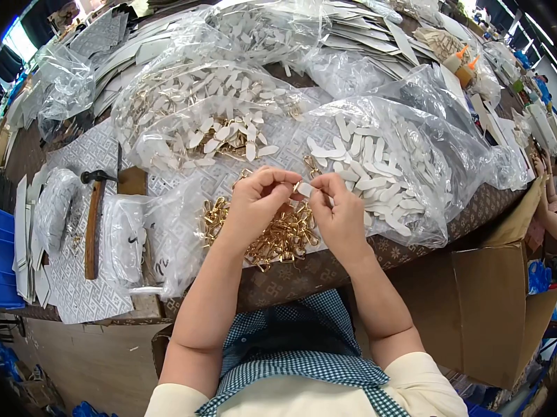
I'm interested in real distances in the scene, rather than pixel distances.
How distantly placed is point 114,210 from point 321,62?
539 millimetres

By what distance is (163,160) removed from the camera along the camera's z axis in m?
0.366

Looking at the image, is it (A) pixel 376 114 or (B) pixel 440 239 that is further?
(A) pixel 376 114

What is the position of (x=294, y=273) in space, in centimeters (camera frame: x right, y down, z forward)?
(2.7, 10.7, 34.1)

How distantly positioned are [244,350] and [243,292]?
147mm

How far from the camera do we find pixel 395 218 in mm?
355

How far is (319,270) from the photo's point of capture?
13.52 inches

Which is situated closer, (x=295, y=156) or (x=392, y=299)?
(x=392, y=299)

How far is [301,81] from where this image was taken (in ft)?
1.459

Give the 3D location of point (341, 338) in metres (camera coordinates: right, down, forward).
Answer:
(0.140, 0.296, 0.403)

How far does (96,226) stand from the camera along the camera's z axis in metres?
0.332

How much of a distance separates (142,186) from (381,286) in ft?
1.524

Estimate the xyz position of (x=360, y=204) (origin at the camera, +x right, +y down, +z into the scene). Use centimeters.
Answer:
(10.9, -0.5, 26.8)

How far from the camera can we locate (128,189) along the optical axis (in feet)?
1.179

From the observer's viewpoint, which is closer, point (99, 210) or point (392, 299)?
point (392, 299)

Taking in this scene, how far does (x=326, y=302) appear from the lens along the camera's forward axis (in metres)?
0.480

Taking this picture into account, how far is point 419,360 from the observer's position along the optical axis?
7.43 inches

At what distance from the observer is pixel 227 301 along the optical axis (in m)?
0.282

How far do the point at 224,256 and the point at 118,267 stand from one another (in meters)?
0.206

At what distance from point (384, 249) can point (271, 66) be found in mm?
509

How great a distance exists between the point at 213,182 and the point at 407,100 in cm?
47.4
